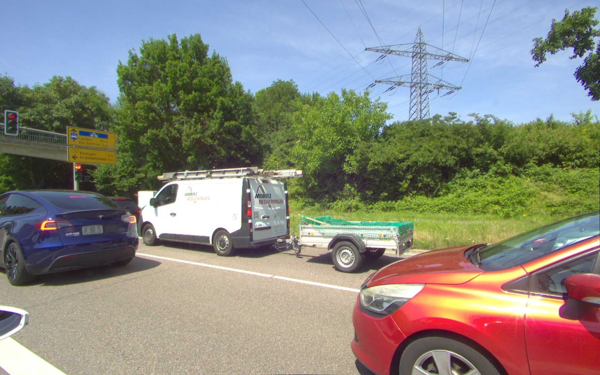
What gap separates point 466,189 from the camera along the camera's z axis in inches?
676

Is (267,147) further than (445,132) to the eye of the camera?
Yes

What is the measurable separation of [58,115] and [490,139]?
124 feet

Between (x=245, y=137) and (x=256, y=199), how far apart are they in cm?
1807

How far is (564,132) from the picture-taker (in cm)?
1841

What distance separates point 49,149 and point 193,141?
16664mm

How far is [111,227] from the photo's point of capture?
570cm

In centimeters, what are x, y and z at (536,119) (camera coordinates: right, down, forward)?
(1549, -468, 2016)

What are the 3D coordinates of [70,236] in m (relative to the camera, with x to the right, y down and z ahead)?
(-3.87, 0.70, 5.16)

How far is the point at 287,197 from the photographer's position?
28.6ft

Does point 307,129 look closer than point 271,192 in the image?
No

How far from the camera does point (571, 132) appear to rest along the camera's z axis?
18.2 m

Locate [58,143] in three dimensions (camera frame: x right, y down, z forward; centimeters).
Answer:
(-2519, -494, 3200)

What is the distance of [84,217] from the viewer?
533 cm

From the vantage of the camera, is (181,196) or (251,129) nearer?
(181,196)

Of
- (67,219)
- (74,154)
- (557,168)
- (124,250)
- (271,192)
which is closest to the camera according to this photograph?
(67,219)

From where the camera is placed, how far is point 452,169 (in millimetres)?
18748

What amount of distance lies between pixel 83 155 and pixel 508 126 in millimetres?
27124

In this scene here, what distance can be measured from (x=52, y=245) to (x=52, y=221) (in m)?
0.38

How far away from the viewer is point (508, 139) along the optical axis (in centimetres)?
1761

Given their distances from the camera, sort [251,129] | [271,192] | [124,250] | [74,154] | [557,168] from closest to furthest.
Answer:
[124,250]
[271,192]
[557,168]
[74,154]
[251,129]

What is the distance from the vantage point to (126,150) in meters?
27.3

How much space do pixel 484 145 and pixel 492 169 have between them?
1.58 m
